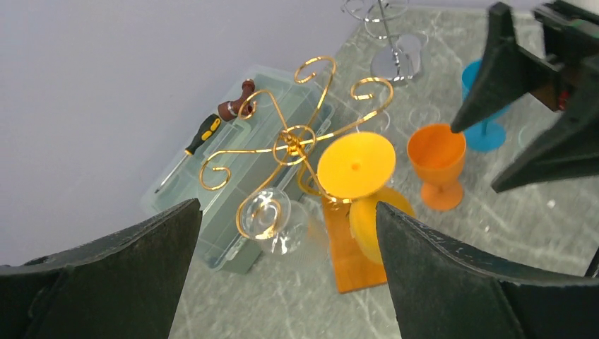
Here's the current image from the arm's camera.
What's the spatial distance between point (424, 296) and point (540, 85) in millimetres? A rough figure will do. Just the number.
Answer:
284
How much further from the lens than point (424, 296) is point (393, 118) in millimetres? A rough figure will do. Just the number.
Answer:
629
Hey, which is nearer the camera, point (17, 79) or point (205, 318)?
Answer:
point (17, 79)
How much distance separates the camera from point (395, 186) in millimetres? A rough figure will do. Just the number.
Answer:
632
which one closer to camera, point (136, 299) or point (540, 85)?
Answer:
point (136, 299)
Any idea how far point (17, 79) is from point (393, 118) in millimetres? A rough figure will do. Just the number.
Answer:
712
